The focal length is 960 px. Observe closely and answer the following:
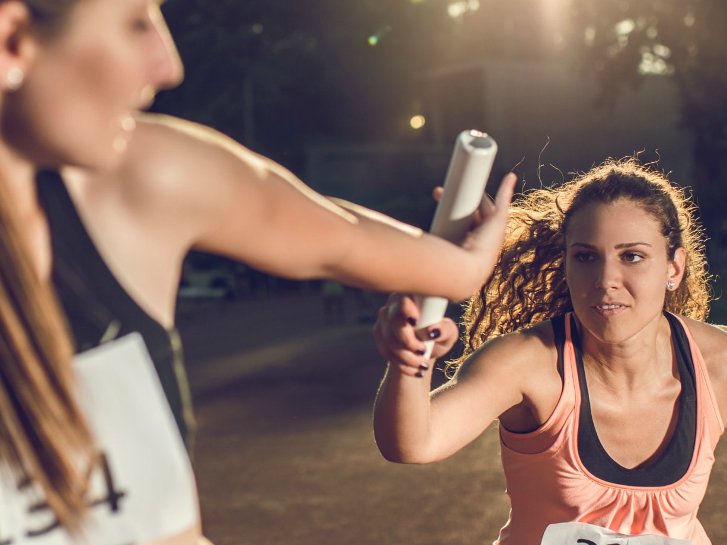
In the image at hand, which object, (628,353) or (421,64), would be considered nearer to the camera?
(628,353)

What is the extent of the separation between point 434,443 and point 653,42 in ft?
134

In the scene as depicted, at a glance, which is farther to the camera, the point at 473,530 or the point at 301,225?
the point at 473,530

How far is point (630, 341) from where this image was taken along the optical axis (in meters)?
2.71

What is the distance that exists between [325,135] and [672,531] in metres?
33.1

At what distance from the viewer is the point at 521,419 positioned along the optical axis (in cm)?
267

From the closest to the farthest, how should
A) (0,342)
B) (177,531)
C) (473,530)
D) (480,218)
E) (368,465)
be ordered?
(0,342) → (177,531) → (480,218) → (473,530) → (368,465)

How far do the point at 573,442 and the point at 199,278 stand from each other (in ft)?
76.8

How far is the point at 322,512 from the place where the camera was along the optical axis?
6002mm

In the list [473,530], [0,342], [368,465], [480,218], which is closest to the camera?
[0,342]

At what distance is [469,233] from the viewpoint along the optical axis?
1612 millimetres

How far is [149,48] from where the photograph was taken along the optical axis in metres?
1.10

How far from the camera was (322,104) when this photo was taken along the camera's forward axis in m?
33.9

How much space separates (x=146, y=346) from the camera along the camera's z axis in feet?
3.88

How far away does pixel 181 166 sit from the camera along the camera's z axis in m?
1.22

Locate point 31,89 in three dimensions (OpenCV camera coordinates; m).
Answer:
(-0.36, -0.20, 1.03)

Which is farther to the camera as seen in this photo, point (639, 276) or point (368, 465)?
point (368, 465)

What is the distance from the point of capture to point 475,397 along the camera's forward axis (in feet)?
8.18

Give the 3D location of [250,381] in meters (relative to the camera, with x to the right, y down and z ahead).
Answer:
(-1.30, 1.26, 11.02)

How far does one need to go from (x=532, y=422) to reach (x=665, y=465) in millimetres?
356

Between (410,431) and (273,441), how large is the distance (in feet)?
19.6

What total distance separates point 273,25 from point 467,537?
2895 centimetres

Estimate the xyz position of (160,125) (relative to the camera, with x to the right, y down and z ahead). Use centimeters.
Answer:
(-26, -19, 123)
